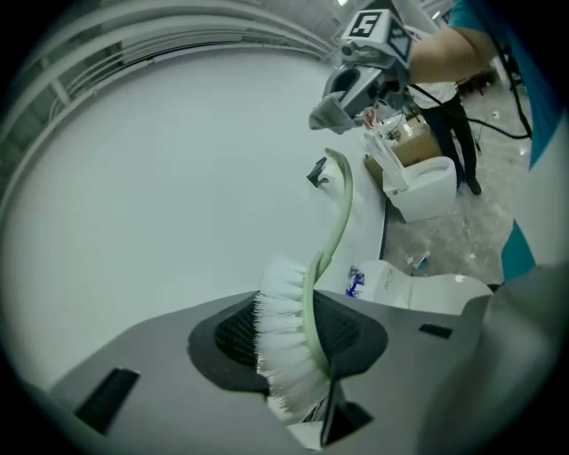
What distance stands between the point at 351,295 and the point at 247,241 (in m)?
0.531

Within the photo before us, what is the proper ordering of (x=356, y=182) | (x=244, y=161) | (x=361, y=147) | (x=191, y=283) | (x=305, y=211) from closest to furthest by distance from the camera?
(x=191, y=283)
(x=244, y=161)
(x=305, y=211)
(x=356, y=182)
(x=361, y=147)

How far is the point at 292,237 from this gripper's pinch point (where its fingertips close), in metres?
0.571

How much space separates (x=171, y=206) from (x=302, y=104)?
1303 millimetres

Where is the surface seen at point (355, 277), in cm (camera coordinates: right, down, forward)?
(34.3, 24.9, 59.0)

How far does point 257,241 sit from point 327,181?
0.538 m

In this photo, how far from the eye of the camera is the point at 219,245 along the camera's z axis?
0.505m

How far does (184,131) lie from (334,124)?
0.720m

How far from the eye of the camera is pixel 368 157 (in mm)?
1285

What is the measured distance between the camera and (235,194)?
57.2 cm

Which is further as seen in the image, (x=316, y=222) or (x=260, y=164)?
(x=316, y=222)

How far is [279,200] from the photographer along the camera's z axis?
679 millimetres

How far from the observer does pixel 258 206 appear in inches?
24.30

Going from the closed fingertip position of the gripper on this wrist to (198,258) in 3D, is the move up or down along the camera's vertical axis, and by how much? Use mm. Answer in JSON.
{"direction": "down", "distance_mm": 67}

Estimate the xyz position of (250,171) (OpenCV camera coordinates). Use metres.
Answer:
(-0.169, -0.275, 0.626)

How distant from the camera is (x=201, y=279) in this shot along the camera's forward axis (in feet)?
1.467

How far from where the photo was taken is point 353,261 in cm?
90.0

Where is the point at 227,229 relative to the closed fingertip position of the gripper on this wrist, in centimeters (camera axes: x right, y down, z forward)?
(-24.5, -4.1, 42.2)

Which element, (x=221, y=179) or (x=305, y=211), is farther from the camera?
(x=305, y=211)

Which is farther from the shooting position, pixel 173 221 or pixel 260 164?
pixel 260 164

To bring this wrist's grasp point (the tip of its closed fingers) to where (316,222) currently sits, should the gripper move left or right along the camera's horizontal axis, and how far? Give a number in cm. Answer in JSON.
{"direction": "right", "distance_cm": 17.5}

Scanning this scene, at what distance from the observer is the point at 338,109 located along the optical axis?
0.443 feet

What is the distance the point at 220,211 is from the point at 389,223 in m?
1.676

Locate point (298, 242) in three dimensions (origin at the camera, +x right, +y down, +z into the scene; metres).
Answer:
(0.070, 0.080, 0.691)

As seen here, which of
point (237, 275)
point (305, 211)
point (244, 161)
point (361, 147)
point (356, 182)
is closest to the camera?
point (237, 275)

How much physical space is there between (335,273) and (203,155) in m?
0.969

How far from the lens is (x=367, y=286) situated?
52.8 cm
